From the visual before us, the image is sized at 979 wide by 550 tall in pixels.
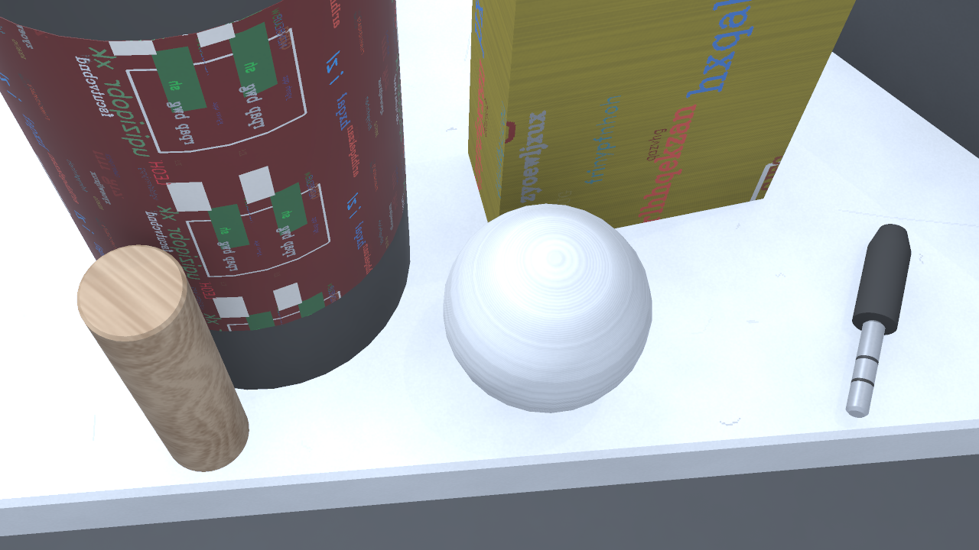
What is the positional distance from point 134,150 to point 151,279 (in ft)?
0.115

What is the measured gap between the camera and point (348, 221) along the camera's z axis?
272mm

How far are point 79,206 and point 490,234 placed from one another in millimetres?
101

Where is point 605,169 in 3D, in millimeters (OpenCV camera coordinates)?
(33, -30, 324)

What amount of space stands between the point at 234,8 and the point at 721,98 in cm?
15.5

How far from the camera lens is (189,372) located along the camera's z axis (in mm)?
263

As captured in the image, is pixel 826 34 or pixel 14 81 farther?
pixel 826 34

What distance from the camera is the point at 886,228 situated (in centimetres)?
34.9

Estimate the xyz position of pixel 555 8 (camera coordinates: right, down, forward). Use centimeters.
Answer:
(1.5, -6.0, 25.6)

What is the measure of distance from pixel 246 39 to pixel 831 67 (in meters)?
0.250

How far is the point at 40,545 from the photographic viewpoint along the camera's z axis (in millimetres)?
1147

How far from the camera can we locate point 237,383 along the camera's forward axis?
326 millimetres

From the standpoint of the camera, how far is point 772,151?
33.8cm

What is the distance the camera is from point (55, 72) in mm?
203

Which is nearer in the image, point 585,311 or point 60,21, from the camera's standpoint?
point 60,21

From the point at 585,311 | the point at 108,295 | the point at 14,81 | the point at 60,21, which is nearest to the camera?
the point at 60,21

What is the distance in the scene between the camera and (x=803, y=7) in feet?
0.915

